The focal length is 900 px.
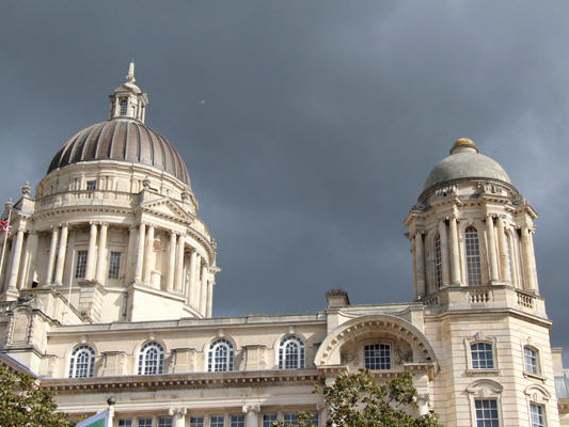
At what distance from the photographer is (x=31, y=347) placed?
165ft

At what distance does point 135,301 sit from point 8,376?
22114 mm

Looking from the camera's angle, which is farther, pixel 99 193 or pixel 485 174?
pixel 99 193

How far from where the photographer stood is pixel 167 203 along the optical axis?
229 feet

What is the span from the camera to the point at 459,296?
49811 mm

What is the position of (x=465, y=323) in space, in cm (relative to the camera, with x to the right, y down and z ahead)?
(985, 600, 4881)

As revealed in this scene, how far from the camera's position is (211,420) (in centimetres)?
4867

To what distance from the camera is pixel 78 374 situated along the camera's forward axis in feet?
168

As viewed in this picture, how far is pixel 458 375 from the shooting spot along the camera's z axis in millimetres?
47472

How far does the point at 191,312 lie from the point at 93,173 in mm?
13619

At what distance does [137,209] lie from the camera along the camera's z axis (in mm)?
68491

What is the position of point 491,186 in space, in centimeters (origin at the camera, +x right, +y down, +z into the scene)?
(1241, -163, 5391)

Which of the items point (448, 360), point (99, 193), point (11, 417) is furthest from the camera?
point (99, 193)

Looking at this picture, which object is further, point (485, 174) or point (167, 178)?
point (167, 178)

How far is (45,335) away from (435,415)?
23.9m

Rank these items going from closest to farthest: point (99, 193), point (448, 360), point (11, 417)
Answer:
1. point (11, 417)
2. point (448, 360)
3. point (99, 193)

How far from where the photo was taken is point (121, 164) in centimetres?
7232

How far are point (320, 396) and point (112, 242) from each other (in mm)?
26420

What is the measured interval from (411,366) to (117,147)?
3595 cm

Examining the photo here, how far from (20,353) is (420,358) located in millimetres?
21977

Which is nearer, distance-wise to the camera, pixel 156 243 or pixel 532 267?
pixel 532 267

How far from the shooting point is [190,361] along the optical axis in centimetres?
5021

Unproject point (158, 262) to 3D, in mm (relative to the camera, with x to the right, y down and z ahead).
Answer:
(-9704, 3742, 69539)
